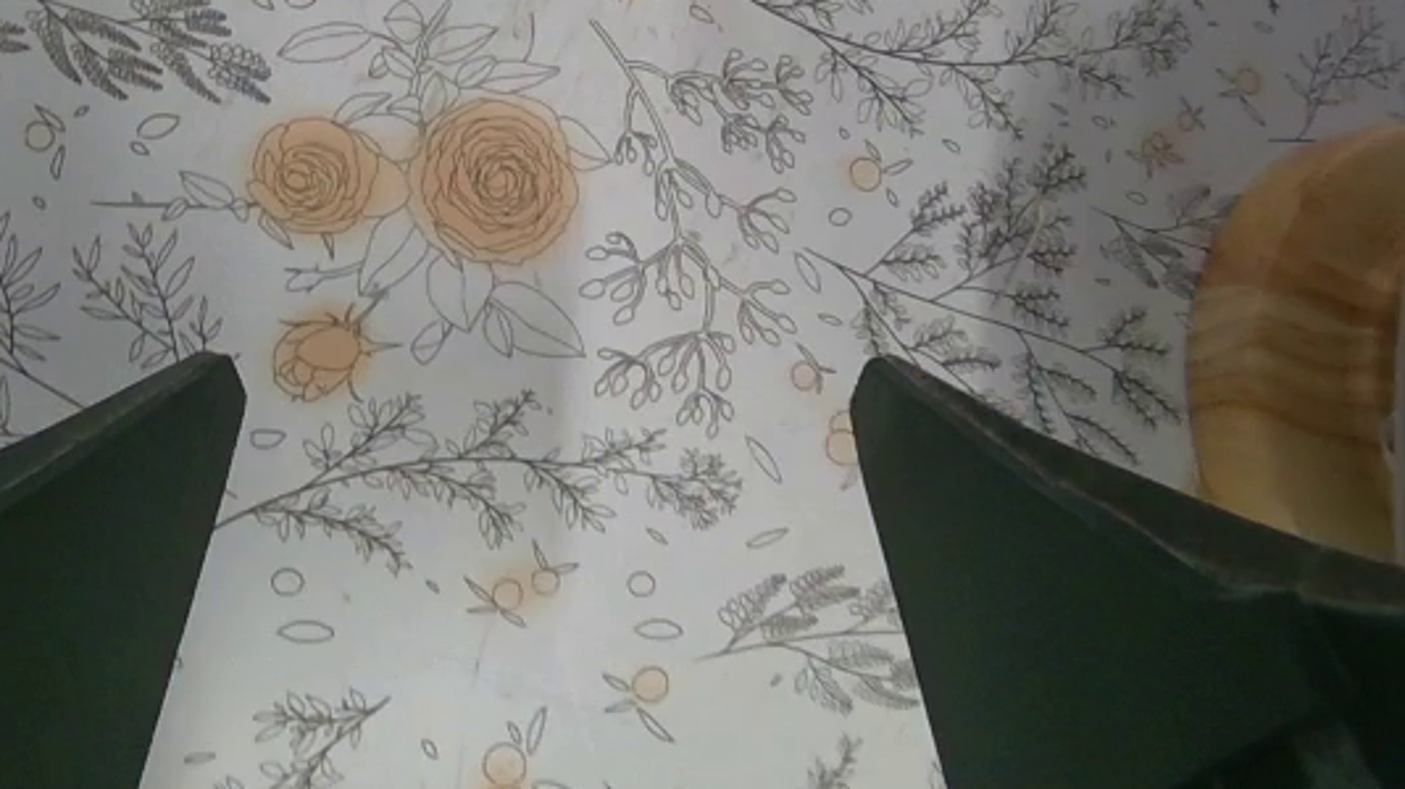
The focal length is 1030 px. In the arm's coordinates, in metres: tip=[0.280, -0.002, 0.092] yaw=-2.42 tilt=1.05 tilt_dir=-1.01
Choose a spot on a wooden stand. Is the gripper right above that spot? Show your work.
Wooden stand: at (1295, 303)
Where the gripper would land: (454, 387)
Error right in the image ≈ 0.218 m
Error up in the image ≈ 0.021 m
Image right, in the arm's axes = (cos(yaw), sin(yaw)) = (cos(-2.42), sin(-2.42)) = (-0.751, -0.661)
Image up, in the arm's axes = (-sin(yaw), cos(yaw)) = (0.661, -0.751)
Move = error right * image right + error up * image up = 0.218 * (-0.751, -0.661) + 0.021 * (0.661, -0.751) = (-0.150, -0.160) m
Target = tip + move = (0.280, -0.002) + (-0.150, -0.160) = (0.130, -0.162) m
Distance to move = sqrt((-0.150)^2 + (-0.160)^2) = 0.219 m
Lined up (within 0.02 m)? 0.219 >= 0.02, so no
